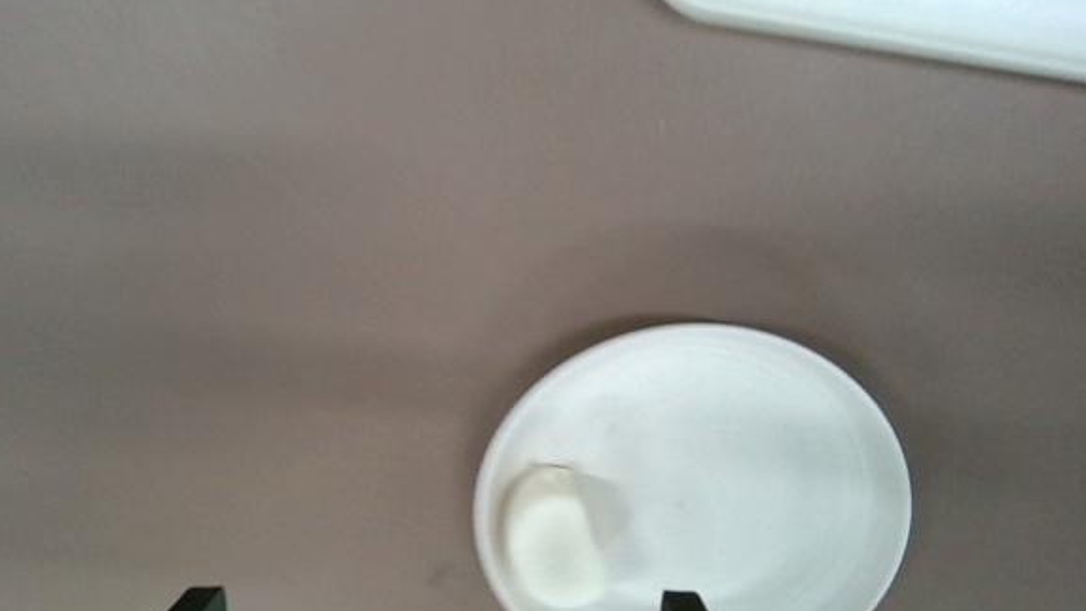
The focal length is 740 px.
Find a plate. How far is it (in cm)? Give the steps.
Pixel: (742, 475)
Edges: (474, 530), (907, 478)
Span in pixels = sqrt((907 - 474)^2 + (530 - 478)^2) = 436 px
Real span ≈ 20.0 cm
Distance = focal length * real span / span in pixels = 740 * 20.0 / 436 = 33.9 cm
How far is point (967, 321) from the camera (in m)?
0.320
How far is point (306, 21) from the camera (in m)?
0.308
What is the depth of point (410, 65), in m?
0.309
